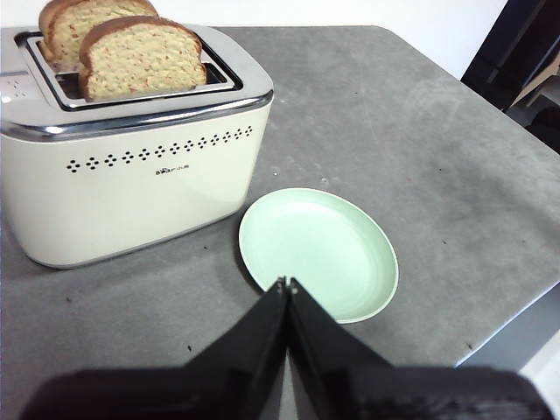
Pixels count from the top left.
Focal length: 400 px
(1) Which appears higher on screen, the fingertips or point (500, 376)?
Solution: The fingertips are higher in the image.
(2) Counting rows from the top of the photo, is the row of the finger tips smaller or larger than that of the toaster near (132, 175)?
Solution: The row number is larger for the finger tips.
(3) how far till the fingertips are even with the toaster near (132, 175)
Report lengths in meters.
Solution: Estimated 0.215 meters.
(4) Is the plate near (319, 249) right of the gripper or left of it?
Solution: Looks like right.
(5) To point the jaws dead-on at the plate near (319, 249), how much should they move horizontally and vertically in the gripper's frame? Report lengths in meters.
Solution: Move 0.043 meters to the right and 0.154 meters down.
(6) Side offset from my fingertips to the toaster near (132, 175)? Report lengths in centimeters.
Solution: That's 13.2 centimeters to the left.
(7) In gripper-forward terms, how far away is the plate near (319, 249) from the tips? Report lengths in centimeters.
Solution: 34.4 centimeters ahead.
